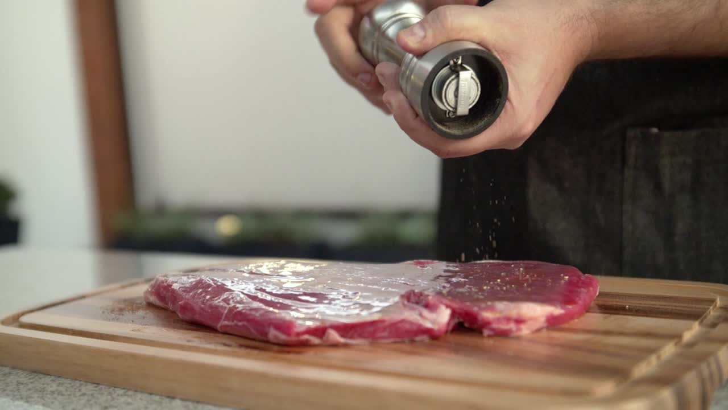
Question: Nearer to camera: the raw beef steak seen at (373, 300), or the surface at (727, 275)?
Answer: raw beef steak seen at (373, 300)

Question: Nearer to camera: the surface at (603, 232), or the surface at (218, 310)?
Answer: surface at (218, 310)

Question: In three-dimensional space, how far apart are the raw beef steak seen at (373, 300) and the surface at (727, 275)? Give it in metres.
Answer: 0.340

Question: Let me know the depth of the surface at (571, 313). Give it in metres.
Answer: 0.658

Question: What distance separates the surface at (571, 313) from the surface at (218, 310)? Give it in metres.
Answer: 0.232

